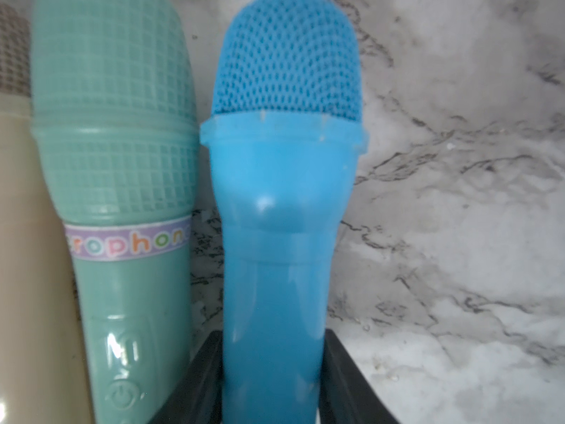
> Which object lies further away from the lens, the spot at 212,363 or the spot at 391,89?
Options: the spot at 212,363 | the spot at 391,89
the spot at 391,89
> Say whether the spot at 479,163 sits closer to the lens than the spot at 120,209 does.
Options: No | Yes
No
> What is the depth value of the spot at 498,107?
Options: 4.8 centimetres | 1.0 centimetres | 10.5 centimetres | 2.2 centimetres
10.5 centimetres
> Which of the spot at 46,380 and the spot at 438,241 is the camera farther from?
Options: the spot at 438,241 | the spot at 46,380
the spot at 438,241
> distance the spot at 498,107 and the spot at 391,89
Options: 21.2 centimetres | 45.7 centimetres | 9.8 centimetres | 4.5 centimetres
4.5 centimetres
